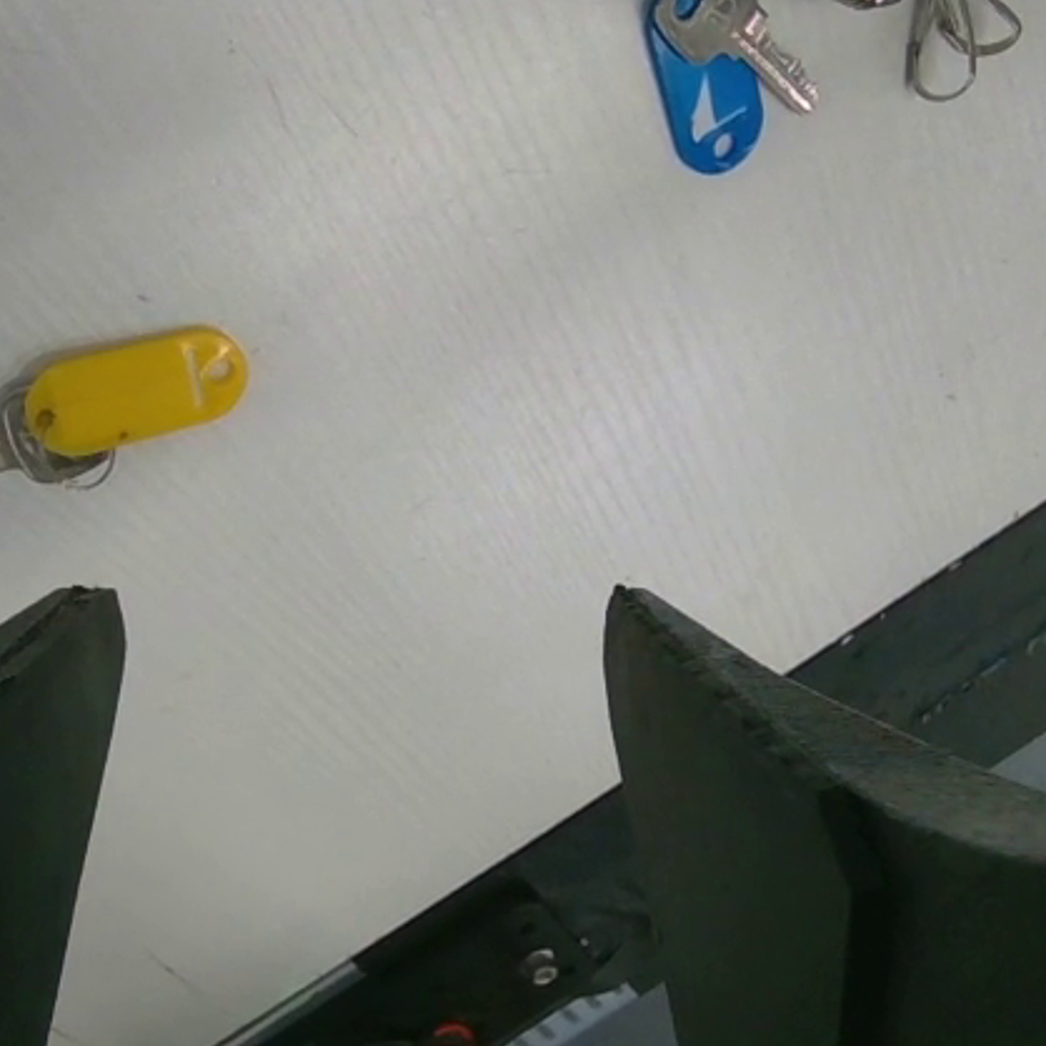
The yellow-orange key at <123, 394> — real length? Roughly is fine. About 2 in.
